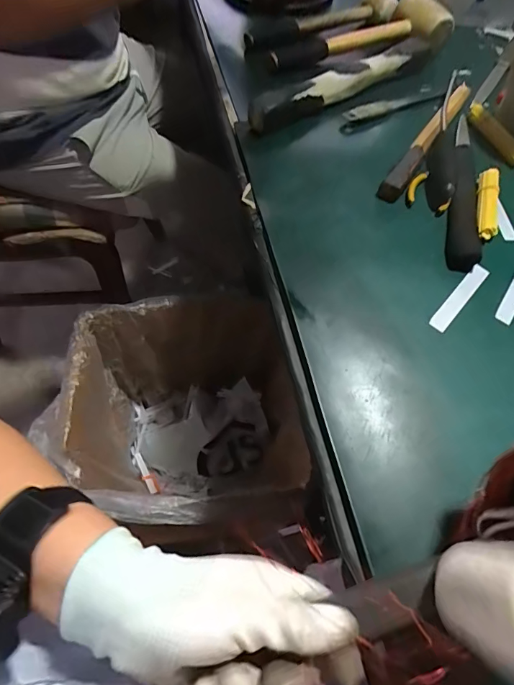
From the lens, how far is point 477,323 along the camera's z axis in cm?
37.9

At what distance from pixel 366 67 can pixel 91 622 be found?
2.117 ft

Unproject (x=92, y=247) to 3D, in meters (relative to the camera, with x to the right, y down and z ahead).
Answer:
(-0.322, -0.187, 0.796)

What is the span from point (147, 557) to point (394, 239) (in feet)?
1.205

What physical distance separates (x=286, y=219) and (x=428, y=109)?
29.5 centimetres

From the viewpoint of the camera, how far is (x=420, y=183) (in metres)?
0.463

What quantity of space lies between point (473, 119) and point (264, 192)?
0.303m

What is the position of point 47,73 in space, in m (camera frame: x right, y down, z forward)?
(-0.288, -0.370, 0.560)

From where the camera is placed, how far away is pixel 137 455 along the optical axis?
0.930 m

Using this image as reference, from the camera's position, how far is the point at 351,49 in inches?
23.26

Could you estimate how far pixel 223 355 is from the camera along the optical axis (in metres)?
0.906

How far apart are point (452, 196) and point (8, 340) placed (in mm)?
1069

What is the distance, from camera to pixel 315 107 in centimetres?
51.8

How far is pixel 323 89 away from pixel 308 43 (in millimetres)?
156

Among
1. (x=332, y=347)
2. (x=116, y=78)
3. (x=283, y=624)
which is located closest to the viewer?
(x=283, y=624)

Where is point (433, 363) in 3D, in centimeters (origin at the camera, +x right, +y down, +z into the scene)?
(15.6, 1.8, 35.8)

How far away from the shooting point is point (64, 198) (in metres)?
0.711

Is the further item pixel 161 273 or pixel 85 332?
pixel 161 273

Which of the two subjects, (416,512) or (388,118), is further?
(388,118)

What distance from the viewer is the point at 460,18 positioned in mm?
647

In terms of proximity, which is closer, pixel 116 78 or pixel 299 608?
pixel 299 608

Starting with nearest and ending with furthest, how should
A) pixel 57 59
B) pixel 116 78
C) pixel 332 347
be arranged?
1. pixel 332 347
2. pixel 57 59
3. pixel 116 78

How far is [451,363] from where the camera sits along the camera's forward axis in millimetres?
359
